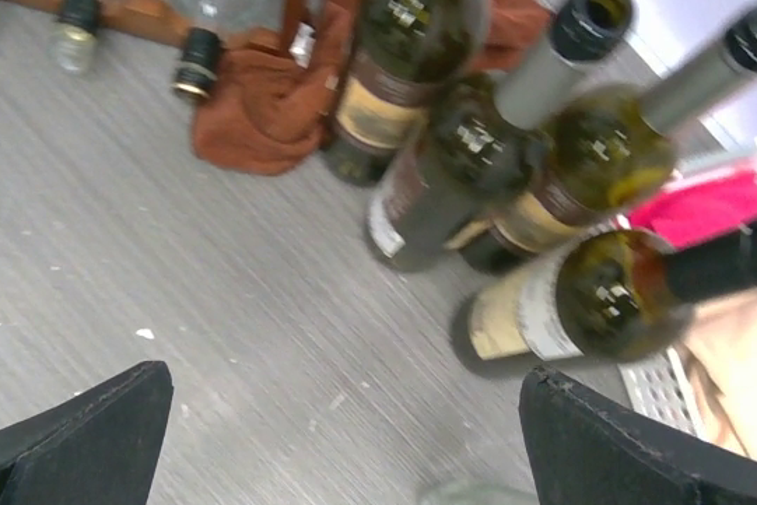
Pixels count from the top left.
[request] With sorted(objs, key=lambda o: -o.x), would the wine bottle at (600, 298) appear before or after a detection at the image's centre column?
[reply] Before.
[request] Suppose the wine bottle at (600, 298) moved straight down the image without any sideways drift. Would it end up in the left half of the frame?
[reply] No.
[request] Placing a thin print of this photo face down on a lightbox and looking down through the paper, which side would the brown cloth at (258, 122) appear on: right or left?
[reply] Right.
